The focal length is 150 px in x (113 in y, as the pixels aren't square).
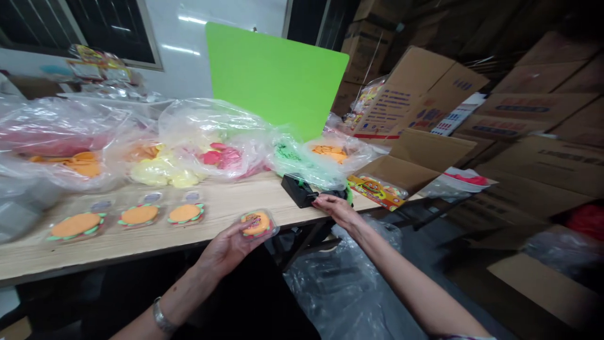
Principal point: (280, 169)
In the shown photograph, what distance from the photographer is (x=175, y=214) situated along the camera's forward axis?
331mm

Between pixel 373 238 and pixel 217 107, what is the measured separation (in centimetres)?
54.6

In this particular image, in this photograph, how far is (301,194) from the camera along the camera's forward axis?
1.491 ft

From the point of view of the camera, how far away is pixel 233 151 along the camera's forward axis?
1.971 feet

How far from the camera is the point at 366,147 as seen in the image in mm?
693

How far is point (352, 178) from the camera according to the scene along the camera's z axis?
0.57 meters

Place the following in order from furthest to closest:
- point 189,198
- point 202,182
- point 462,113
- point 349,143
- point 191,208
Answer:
point 462,113 → point 349,143 → point 202,182 → point 189,198 → point 191,208

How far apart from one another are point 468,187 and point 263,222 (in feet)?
3.41

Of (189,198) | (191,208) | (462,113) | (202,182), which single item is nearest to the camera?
(191,208)

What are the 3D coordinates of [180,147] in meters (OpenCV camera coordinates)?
(-0.356, -0.102, 0.524)

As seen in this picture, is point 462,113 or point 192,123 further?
point 462,113

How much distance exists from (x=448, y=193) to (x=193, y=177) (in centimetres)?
103.0

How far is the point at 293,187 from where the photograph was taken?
0.48m

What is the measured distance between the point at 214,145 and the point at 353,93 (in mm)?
2301

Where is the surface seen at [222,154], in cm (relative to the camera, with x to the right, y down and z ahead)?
(-23.6, -7.7, 59.5)

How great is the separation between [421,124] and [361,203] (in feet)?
3.28

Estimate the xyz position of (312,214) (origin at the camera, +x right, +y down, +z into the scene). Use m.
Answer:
(0.093, 0.175, 0.426)

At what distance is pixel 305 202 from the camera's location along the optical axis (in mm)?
436

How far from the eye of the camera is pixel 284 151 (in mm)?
751

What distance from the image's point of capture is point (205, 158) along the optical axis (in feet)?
1.82

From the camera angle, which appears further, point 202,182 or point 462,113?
point 462,113

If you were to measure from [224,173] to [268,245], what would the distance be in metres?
0.84

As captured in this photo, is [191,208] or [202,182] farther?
[202,182]
